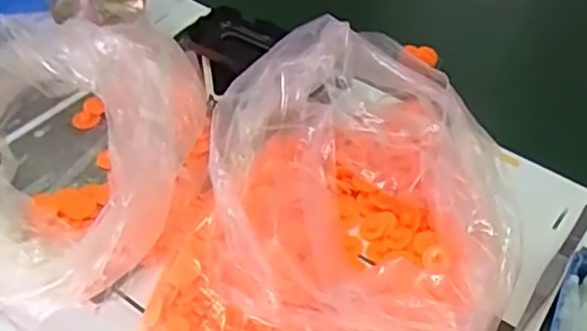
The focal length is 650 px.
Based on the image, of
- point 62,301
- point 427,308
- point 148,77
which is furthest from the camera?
point 148,77

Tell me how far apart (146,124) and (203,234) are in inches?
3.34

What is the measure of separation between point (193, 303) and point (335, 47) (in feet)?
0.651

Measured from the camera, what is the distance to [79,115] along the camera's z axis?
21.96 inches

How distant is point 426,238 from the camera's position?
17.87 inches

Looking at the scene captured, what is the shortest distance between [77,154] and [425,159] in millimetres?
283

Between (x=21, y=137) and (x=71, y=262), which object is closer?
(x=71, y=262)

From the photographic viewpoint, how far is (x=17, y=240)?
0.451m

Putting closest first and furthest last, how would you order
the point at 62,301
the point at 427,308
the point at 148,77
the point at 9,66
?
the point at 427,308 → the point at 62,301 → the point at 148,77 → the point at 9,66

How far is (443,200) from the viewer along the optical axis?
0.417 m

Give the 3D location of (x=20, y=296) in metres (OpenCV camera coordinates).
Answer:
(-0.175, 0.085, 0.425)

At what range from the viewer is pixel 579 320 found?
1.254 feet

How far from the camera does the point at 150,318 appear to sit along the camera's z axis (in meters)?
0.414

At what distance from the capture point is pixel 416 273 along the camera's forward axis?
384 mm

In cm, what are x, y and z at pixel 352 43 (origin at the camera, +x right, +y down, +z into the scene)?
(4.2, -8.5, 45.8)

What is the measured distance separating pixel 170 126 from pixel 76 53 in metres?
0.099

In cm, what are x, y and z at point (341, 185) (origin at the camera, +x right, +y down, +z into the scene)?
(3.6, 1.5, 48.1)

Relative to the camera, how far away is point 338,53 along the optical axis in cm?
45.6

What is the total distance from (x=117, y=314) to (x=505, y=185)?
270mm

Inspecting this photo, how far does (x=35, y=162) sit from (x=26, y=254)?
4.61 inches

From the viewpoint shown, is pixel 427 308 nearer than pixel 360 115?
Yes

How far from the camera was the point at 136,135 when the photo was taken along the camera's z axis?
443mm

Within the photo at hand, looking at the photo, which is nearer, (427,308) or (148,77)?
(427,308)
